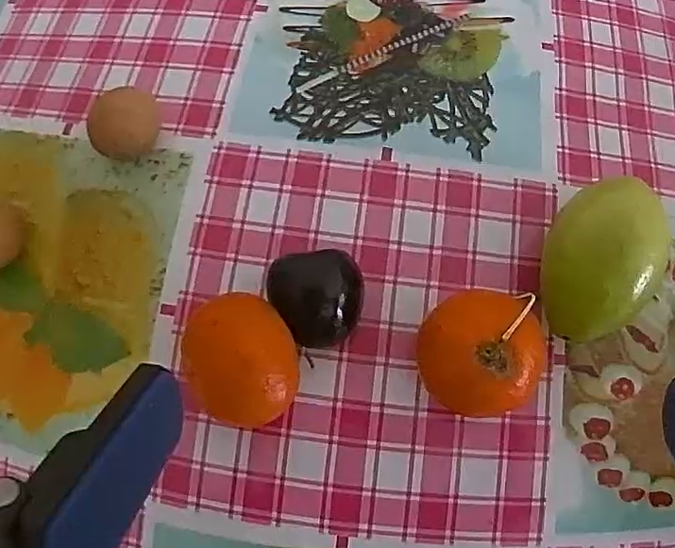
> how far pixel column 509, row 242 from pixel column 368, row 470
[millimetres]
approximately 88mm
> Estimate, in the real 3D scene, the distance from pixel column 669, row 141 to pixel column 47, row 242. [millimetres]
approximately 241mm
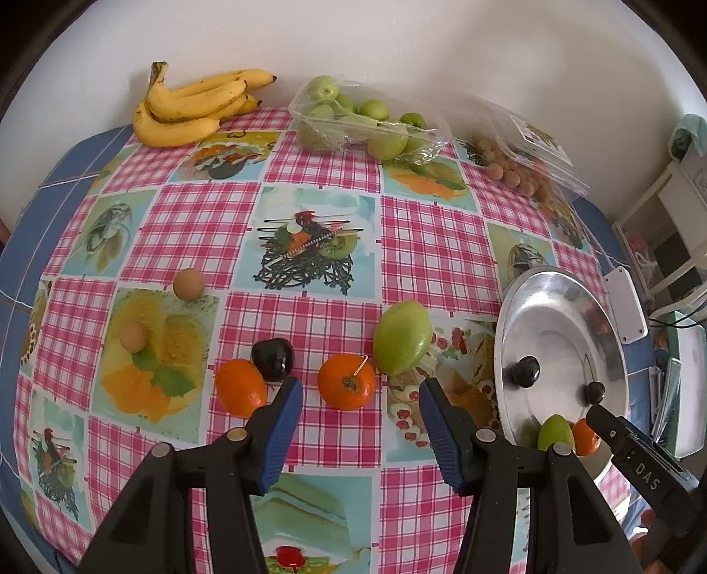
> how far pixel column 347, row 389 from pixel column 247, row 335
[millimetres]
approximately 86mm
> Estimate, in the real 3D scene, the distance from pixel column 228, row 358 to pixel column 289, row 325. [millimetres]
approximately 52mm
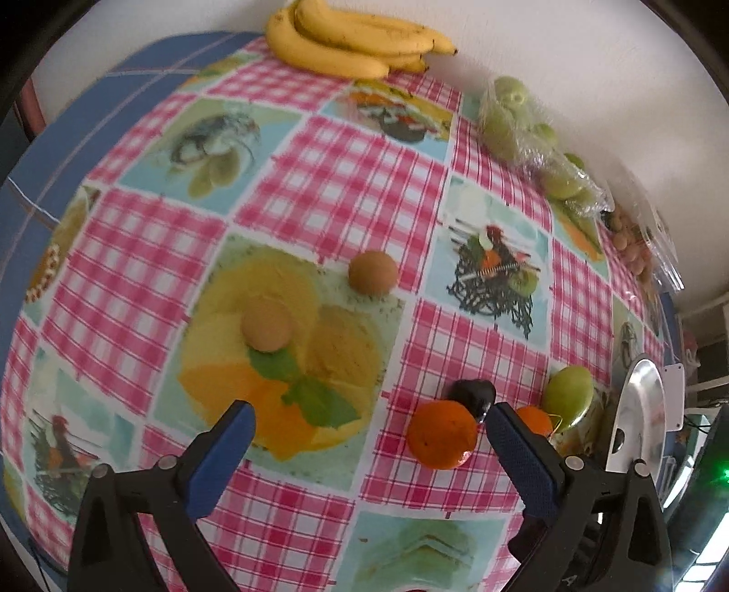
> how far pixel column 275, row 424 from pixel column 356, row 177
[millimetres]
approximately 167mm
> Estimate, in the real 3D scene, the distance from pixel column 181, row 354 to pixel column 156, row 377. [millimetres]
approximately 21mm
